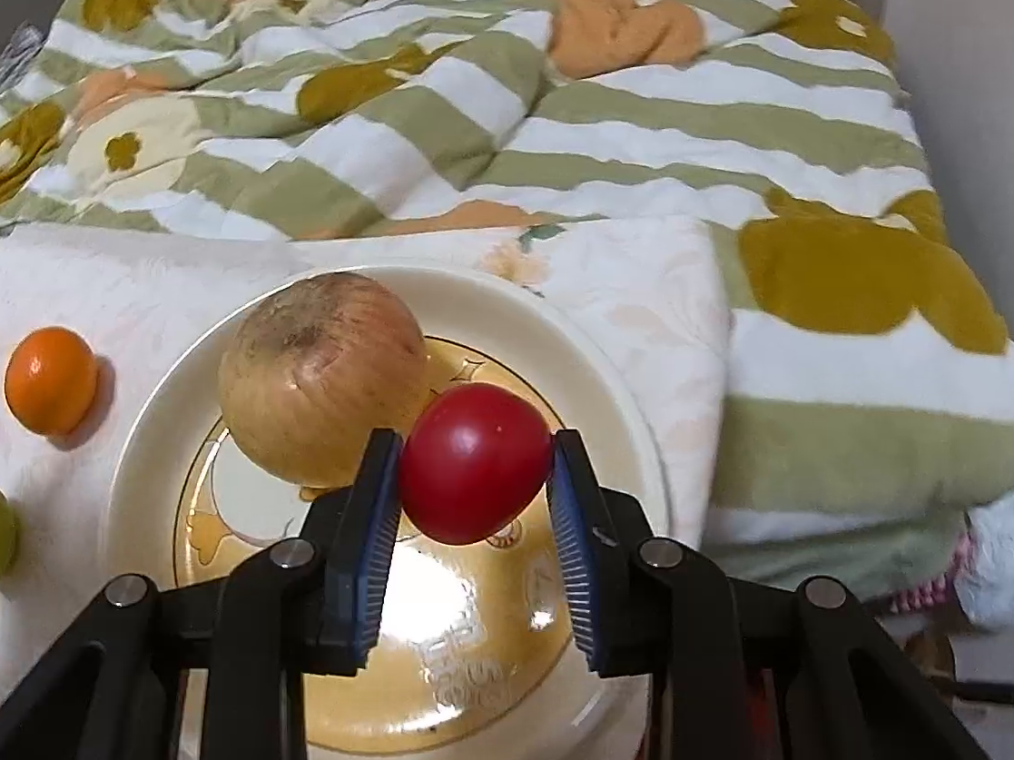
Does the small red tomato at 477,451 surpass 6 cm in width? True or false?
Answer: False.
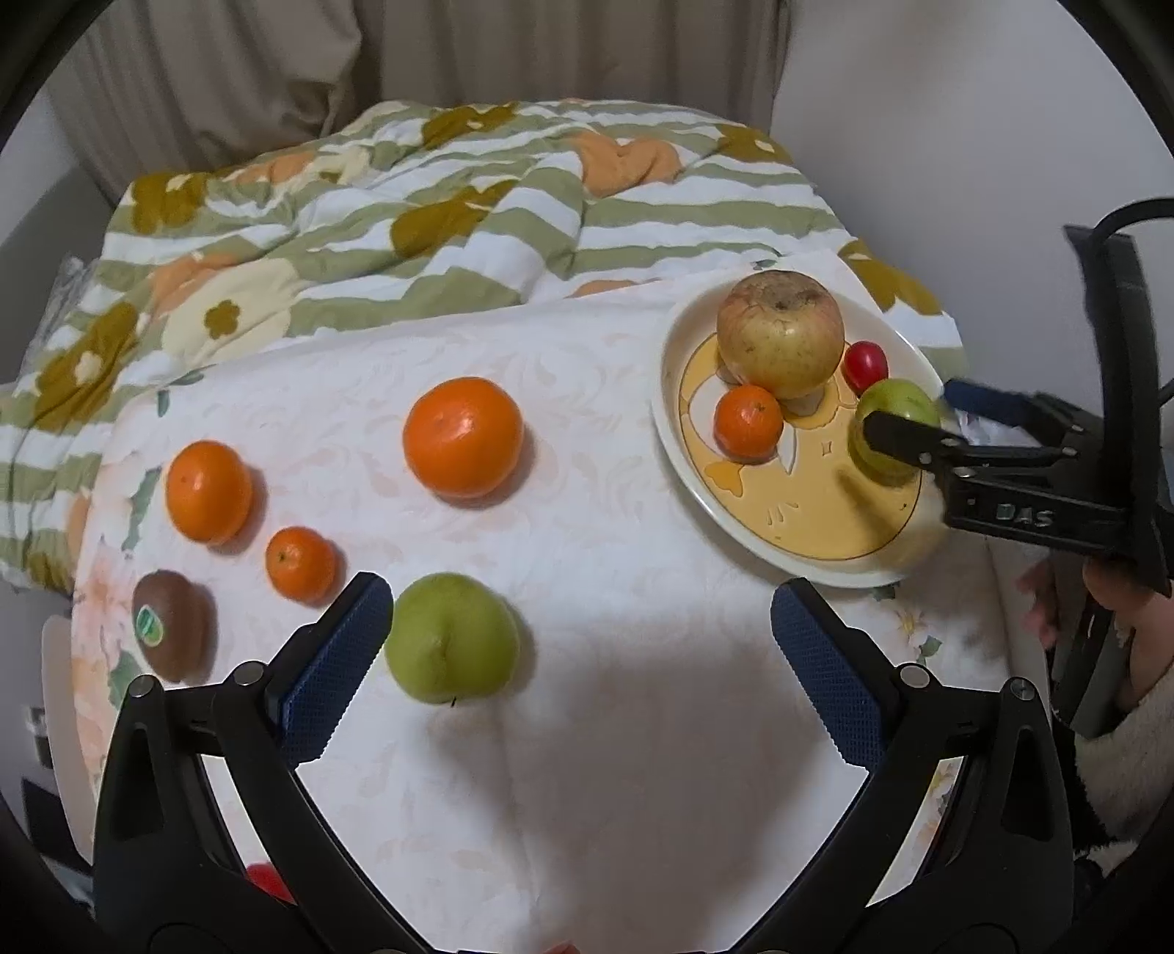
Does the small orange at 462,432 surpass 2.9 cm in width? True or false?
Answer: True.
